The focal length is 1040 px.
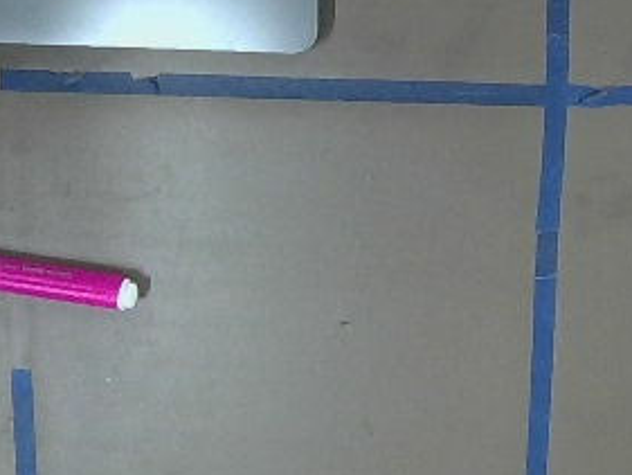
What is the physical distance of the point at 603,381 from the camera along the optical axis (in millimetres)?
484

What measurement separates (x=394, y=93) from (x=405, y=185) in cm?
4.3

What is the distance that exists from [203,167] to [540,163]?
154mm

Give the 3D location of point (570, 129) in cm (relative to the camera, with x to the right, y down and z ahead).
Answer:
(11.4, -4.8, 45.6)

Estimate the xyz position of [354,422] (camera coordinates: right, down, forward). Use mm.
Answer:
(19, 88, 507)

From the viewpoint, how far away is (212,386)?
1.682 feet

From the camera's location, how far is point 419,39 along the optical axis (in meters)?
0.457

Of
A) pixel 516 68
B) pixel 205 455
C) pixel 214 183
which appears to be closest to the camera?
pixel 516 68

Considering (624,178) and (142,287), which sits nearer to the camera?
(624,178)

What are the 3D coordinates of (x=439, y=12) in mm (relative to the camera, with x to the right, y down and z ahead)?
(54, -99, 452)

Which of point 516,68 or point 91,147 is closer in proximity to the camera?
point 516,68

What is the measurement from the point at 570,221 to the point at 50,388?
0.260 metres

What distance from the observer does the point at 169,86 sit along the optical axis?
1.571 ft

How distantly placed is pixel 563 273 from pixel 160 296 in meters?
0.189

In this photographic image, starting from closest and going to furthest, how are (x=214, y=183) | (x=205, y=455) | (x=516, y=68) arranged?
(x=516, y=68) < (x=214, y=183) < (x=205, y=455)

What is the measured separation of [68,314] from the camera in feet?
1.687

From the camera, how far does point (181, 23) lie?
461 millimetres

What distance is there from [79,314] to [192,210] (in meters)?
0.075

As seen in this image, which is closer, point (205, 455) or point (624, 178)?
point (624, 178)

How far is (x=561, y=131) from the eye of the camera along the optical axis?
0.457 metres

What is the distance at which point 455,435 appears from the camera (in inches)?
19.74

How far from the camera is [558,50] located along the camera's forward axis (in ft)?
1.471

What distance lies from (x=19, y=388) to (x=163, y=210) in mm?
115
